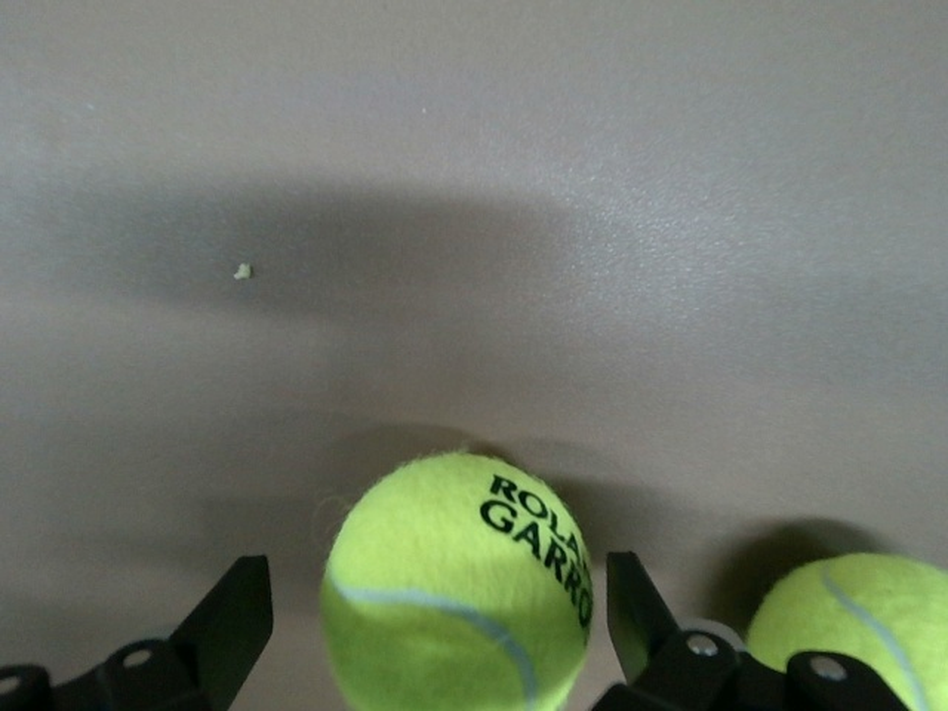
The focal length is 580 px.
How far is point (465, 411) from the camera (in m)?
0.166
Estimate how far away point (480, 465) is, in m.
0.138
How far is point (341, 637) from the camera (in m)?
0.122
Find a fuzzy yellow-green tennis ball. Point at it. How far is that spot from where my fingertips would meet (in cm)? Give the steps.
Where the fingertips would meet: pixel (439, 566), depth: about 16.4 cm
Fuzzy yellow-green tennis ball: pixel (455, 600), depth: about 11.4 cm
Forward = object depth - fingertip depth = 11.4 - 16.4 = -5.0 cm
Right of the fingertips: about 0.6 cm
Down from the fingertips: about -1.1 cm
Total distance = sqrt(forward^2 + right^2 + down^2) = sqrt((-5.0)^2 + 0.6^2 + (-1.1)^2) = 5.2 cm
